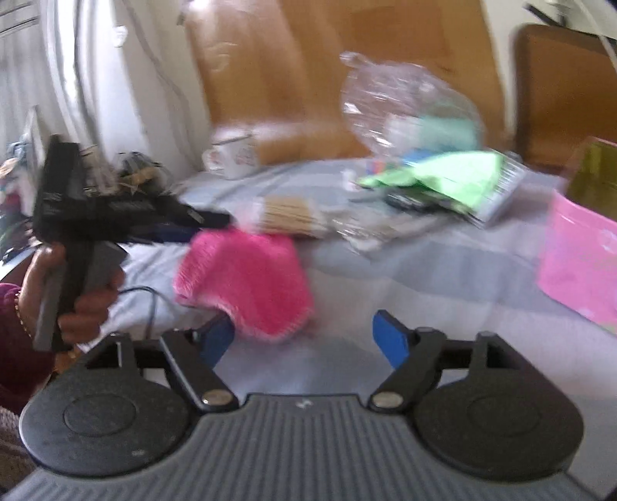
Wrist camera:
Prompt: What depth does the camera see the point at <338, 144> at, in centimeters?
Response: 58.1

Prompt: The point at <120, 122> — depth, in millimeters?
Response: 796

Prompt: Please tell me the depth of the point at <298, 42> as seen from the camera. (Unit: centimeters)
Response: 49.6

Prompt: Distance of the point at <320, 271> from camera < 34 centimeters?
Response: yes

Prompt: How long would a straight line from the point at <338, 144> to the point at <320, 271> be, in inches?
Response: 16.3

